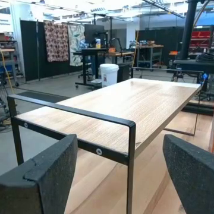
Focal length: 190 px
[request] Is the plank at x=137, y=102 located at the right of the gripper, in this picture?
[reply] Yes
[request] By how much should the gripper move forward to bring its tips level with the plank at x=137, y=102?
[reply] Around 244 mm
